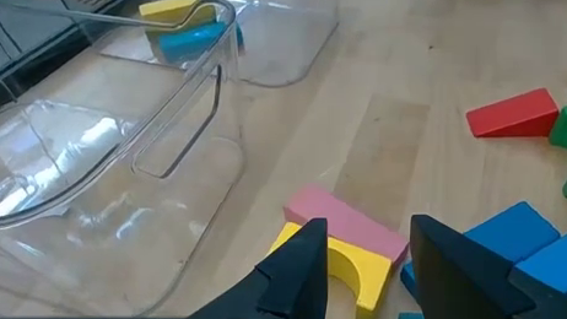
Is my end effector aligned on the pink block at <345, 223> inside 3.3 centimeters? Answer yes or no.
no
Find: distance between gripper tips and the yellow arched block at <357, 276>. [cm]
The yellow arched block at <357, 276> is 8.9 centimeters away.
